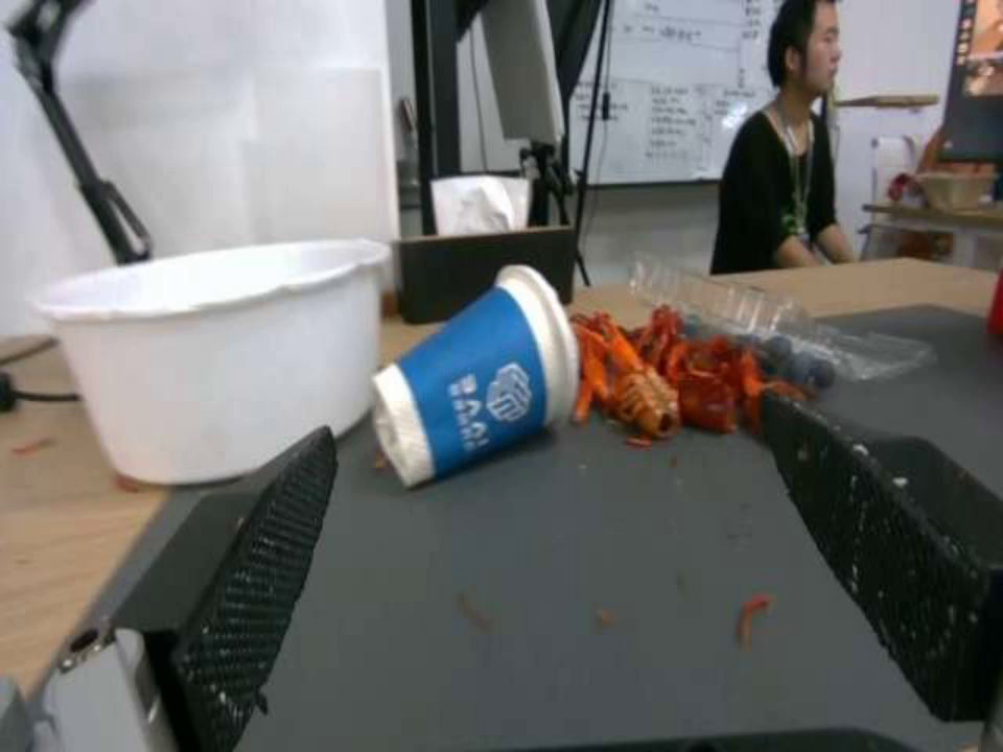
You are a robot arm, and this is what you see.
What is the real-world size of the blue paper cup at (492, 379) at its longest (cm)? 13.4 cm
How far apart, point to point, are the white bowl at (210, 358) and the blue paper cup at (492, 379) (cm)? 16.8 cm
